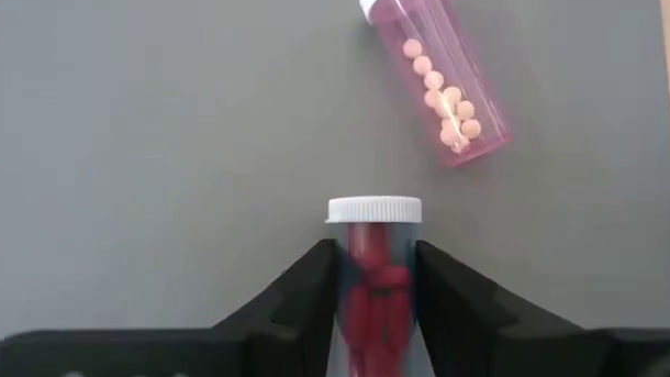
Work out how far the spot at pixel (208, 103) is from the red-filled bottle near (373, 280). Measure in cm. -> Just about 7.6 centimeters.
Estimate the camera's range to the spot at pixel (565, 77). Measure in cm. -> About 13.2 centimeters.
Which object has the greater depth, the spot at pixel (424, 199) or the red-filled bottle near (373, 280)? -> My answer is the spot at pixel (424, 199).
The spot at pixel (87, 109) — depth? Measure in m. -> The depth is 0.111 meters.
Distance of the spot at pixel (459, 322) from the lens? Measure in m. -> The spot at pixel (459, 322) sits about 0.070 meters away.
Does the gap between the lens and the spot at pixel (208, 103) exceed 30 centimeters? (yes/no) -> No.
